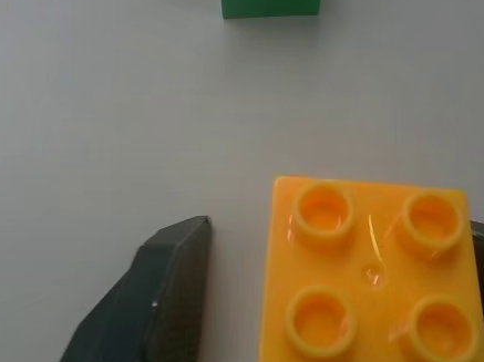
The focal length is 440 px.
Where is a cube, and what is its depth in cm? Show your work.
Location: (372, 286)
Edges: (265, 283), (480, 299)
Span in the image = √((480 − 265)² + (299 − 283)²) = 216 px
Real span ≈ 3.5 cm
Distance = focal length × real span ÷ span in the image = 440 × 3.5 ÷ 216 = 7.1 cm
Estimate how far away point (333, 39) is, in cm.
13.9
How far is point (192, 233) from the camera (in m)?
0.09
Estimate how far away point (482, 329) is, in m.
0.07
